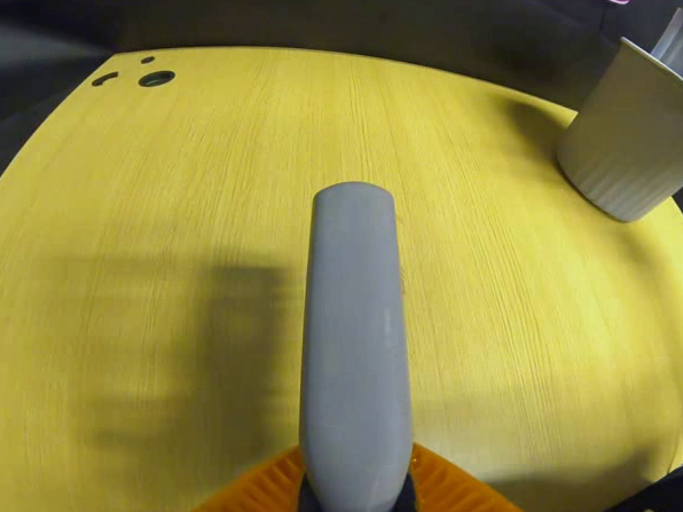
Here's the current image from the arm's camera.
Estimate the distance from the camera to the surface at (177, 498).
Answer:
13.5 cm.
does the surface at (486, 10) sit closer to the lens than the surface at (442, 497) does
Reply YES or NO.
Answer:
NO
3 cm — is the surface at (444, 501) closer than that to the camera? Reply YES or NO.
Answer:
NO
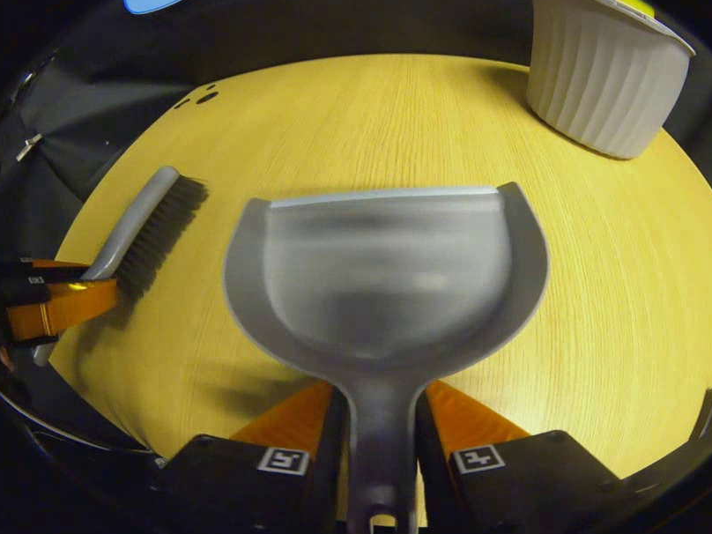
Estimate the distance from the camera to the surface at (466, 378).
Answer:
14.8 cm.
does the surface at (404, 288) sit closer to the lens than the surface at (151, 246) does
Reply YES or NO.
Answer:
YES
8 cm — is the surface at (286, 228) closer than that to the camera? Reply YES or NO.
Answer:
NO
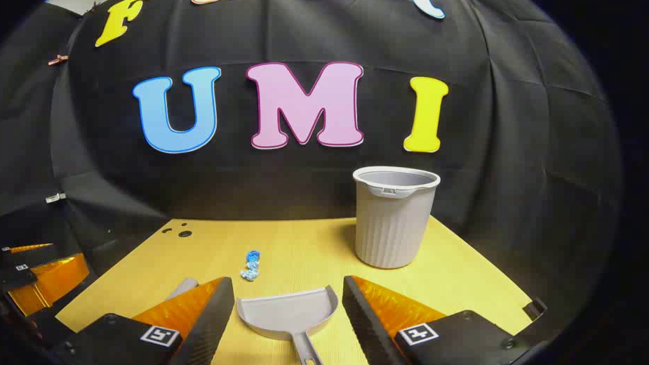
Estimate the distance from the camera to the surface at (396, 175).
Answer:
67.1 cm.
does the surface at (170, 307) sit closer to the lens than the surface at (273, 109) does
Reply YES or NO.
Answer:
YES
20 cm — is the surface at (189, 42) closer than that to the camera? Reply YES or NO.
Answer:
NO
